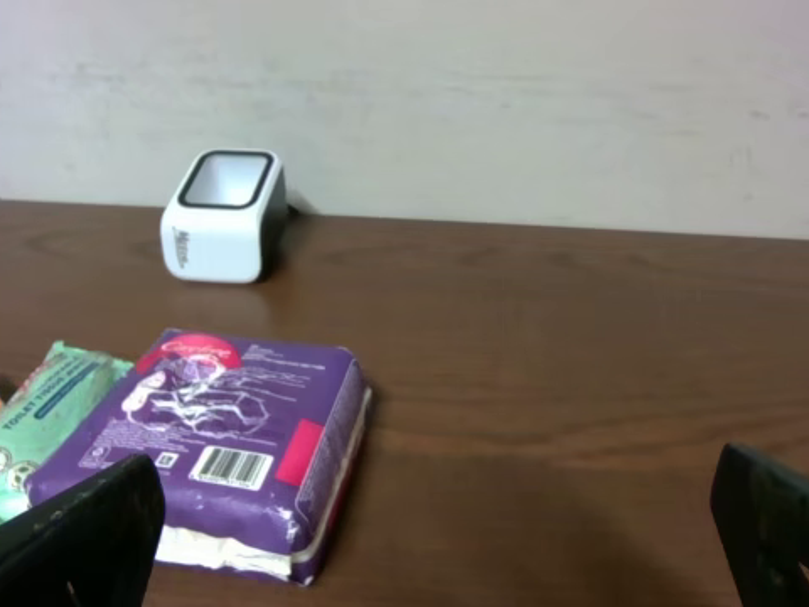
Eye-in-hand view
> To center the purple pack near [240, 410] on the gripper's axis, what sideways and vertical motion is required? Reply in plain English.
Move the gripper 9.1 cm to the left and 8.5 cm down.
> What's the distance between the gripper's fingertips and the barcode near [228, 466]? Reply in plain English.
It measures 16.8 cm.
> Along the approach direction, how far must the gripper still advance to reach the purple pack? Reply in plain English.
14.4 cm along the approach axis.
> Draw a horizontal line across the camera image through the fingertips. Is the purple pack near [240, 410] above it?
Yes.
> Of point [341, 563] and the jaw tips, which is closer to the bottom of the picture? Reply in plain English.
Point [341, 563] is nearer the bottom of the picture than the jaw tips.
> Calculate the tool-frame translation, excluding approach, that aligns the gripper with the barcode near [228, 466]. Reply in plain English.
Aligning the claw with the barcode near [228, 466] in the gripper's own frame takes 8.7 cm to the left and 9.1 cm down.
